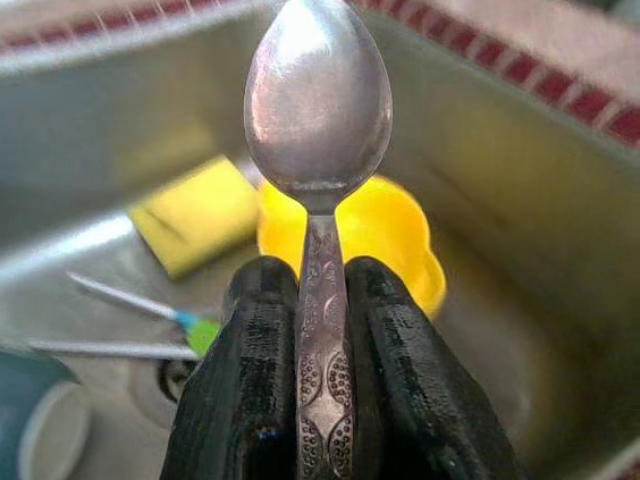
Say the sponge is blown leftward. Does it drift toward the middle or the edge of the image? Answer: the edge
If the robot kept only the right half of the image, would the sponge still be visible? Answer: no
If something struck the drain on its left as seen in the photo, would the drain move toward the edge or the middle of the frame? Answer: the middle
